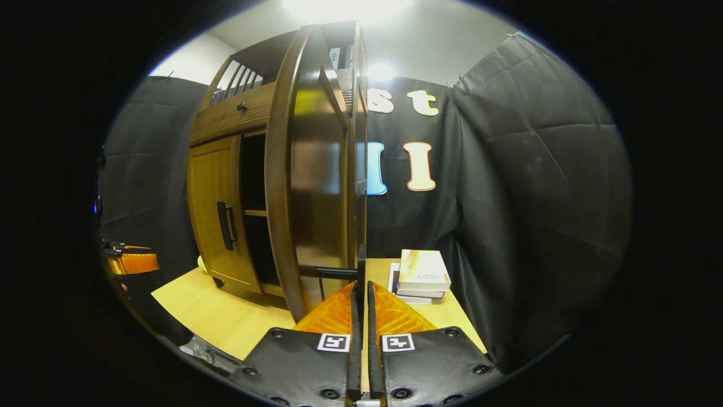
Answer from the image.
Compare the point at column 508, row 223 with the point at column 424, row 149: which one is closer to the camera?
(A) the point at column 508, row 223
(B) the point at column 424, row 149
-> (A)
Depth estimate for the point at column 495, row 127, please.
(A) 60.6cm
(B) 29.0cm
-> (A)
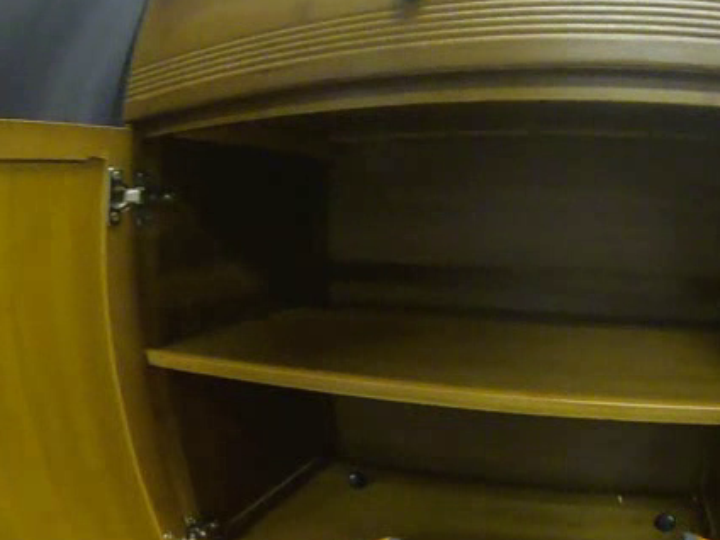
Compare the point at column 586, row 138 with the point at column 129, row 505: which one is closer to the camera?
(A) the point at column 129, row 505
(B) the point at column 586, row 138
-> (A)
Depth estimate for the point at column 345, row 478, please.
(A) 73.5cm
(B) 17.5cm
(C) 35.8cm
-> (A)
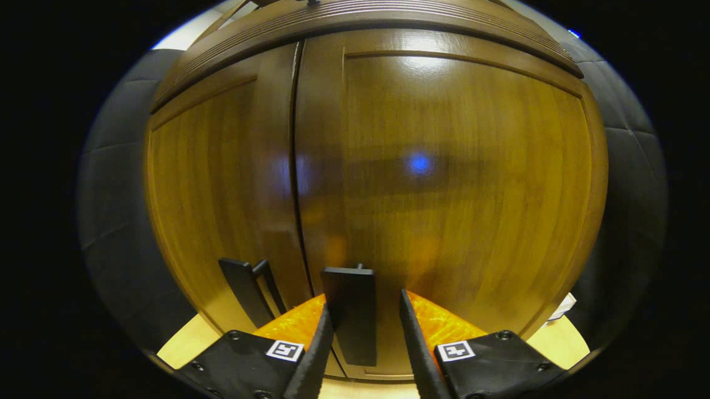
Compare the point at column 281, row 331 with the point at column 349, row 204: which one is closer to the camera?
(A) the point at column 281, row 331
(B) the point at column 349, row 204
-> (A)
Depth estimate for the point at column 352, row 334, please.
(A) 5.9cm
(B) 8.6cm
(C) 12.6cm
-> (C)
